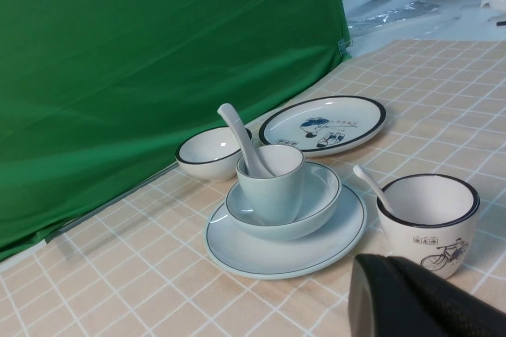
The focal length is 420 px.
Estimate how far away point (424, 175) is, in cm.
38.0
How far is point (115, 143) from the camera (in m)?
0.656
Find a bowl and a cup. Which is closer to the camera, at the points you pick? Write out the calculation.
Bowl: at (203, 144), depth ≈ 64.3 cm
Cup: at (274, 193), depth ≈ 43.0 cm
Depths: 43.0 < 64.3
Closer: cup
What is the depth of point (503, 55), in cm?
74.0
